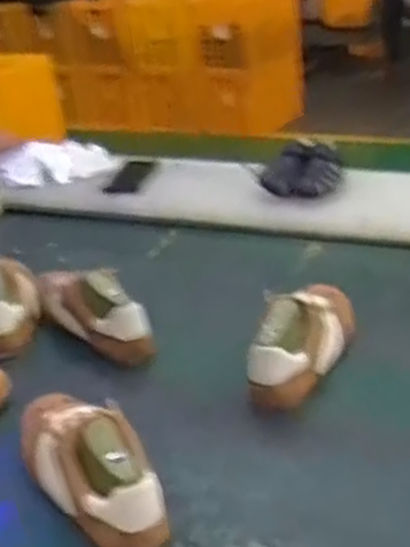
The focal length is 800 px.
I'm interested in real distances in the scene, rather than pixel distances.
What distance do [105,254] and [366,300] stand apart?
49.5 cm

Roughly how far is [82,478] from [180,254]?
0.707m

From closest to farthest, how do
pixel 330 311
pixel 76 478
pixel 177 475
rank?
pixel 76 478 → pixel 177 475 → pixel 330 311

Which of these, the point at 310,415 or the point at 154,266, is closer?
the point at 310,415

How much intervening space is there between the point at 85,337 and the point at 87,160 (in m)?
0.647

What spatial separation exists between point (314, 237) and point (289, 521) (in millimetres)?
691

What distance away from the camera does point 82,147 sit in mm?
1723

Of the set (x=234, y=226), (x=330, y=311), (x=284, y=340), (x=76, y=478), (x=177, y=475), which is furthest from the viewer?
(x=234, y=226)

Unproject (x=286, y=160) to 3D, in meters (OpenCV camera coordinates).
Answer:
(0.148, -0.200, 1.485)

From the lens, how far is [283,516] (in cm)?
75.0

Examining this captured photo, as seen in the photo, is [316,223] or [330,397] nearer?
[330,397]

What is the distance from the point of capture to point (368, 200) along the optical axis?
1.409 metres

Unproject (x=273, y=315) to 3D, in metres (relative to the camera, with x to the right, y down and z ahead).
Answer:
(0.081, 0.049, 0.943)

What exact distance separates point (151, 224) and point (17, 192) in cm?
30.1

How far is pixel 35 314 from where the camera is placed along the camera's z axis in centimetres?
118.7

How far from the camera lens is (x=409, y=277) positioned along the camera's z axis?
4.021ft

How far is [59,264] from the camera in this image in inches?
53.99

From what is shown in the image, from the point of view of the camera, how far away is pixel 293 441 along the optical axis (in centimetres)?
87.0

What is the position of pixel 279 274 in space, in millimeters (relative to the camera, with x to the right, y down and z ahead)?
(120, 2, 1296)

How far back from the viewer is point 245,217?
1.442m

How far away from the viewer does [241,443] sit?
0.885m

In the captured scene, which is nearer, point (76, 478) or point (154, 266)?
point (76, 478)

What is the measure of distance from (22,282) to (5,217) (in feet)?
1.421
